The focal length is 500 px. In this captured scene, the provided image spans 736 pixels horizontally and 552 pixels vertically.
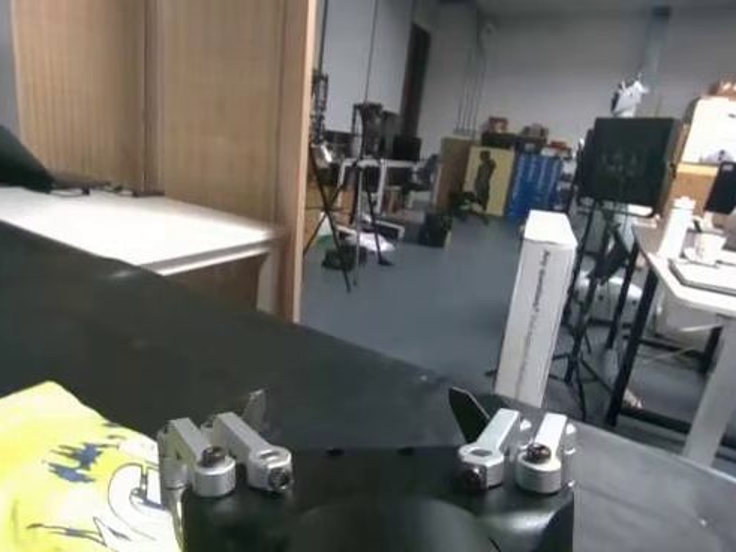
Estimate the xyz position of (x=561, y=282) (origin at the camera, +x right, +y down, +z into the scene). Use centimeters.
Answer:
(43.5, 1.6, 114.4)

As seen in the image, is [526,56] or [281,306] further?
[526,56]

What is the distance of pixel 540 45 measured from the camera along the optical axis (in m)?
6.841

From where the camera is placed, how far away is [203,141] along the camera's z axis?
5.569ft

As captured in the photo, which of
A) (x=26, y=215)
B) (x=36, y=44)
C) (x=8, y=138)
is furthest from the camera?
(x=36, y=44)

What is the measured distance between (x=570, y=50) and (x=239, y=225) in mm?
6810

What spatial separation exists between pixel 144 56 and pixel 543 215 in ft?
5.835

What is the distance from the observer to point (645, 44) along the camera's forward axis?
6525mm

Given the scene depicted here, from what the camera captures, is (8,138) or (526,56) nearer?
(8,138)

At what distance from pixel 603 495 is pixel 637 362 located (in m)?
2.805

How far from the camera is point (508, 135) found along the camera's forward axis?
677.0 centimetres

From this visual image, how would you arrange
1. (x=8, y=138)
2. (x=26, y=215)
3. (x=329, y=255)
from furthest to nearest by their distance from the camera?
(x=329, y=255)
(x=8, y=138)
(x=26, y=215)

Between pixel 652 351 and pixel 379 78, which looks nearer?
pixel 652 351

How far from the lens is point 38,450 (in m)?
0.322

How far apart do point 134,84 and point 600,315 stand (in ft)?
10.562

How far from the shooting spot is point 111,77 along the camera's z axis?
2039 mm

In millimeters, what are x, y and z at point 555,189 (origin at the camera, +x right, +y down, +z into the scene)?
(2510, -1156, 6827)

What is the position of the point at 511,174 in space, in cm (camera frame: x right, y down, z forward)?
(194.7, -137.3, 687.9)

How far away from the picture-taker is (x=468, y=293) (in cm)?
385.1

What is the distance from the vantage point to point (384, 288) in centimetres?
371.5

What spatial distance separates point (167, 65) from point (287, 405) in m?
1.622

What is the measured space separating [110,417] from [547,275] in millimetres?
965

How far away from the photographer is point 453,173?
6.908 meters
